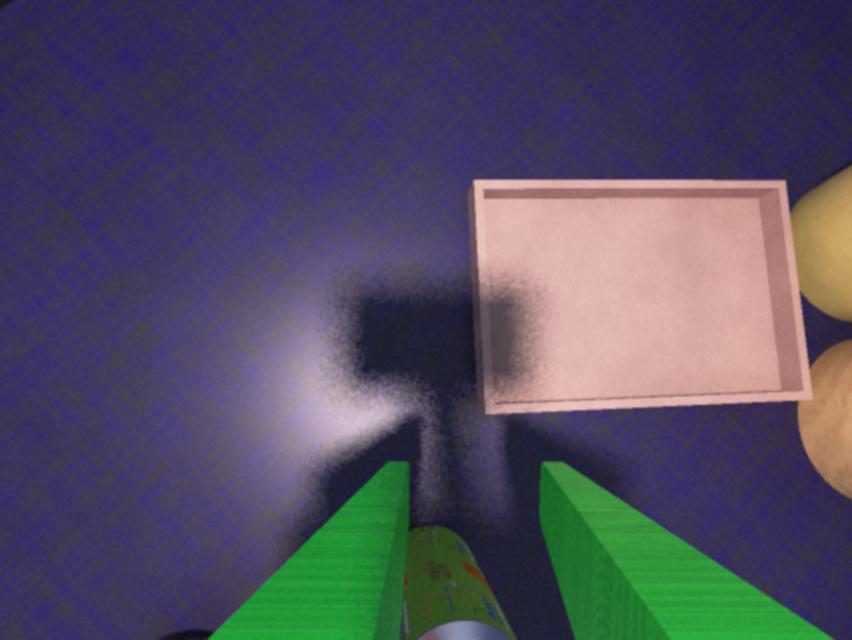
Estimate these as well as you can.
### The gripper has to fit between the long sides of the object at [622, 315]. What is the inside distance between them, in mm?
131 millimetres

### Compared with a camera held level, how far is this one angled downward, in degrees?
82 deg

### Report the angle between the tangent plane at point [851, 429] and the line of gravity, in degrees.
1 deg

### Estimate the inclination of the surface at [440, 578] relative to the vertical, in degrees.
0 deg

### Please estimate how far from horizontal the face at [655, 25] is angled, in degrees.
0 deg

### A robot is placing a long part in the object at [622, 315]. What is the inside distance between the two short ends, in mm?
195 millimetres

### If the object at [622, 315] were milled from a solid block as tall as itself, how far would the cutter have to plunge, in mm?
19 millimetres

